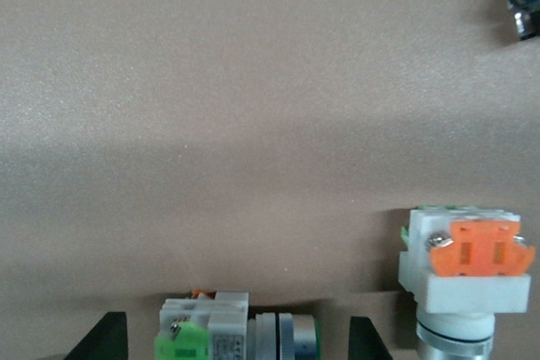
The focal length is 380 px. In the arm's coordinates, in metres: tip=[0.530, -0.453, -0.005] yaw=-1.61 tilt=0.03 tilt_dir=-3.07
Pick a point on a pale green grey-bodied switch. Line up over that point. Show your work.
Pale green grey-bodied switch: pixel (230, 352)
Going straight down, the gripper lands at: (238, 338)
Gap right in the picture ~ -0.001 m
Gap up in the picture ~ 0.009 m, ignoring height (the point only appears below the landing spot because of the viewpoint)
Picture right, in the arm's axes = (cos(yaw), sin(yaw)) = (cos(-1.61), sin(-1.61)) = (-0.039, -0.999)
Picture up, in the arm's axes = (-sin(yaw), cos(yaw)) = (0.999, -0.039)
Move = gap right * picture right + gap up * picture up = -0.001 * (-0.039, -0.999) + 0.009 * (0.999, -0.039) = (0.009, 0.001) m
Target = tip + move = (0.530, -0.453) + (0.009, 0.001) = (0.539, -0.452) m
Distance to move = sqrt(0.009**2 + 0.001**2) = 0.009 m
Lined up before the move (within 0.02 m)? 0.009 < 0.02, so yes
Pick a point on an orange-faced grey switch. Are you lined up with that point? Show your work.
Orange-faced grey switch: pixel (469, 284)
Going straight down, the gripper lands at: (238, 338)
Gap right in the picture ~ 0.084 m
Gap up in the picture ~ 0.033 m
Picture right, in the arm's axes = (cos(yaw), sin(yaw)) = (cos(-1.61), sin(-1.61)) = (-0.039, -0.999)
Picture up, in the arm's axes = (-sin(yaw), cos(yaw)) = (0.999, -0.039)
Move = gap right * picture right + gap up * picture up = 0.084 * (-0.039, -0.999) + 0.033 * (0.999, -0.039) = (0.030, -0.085) m
Target = tip + move = (0.530, -0.453) + (0.030, -0.085) = (0.560, -0.538) m
Distance to move = sqrt(0.030**2 + (-0.085)**2) = 0.090 m
Lined up (within 0.02 m)? 0.090 >= 0.02, so no
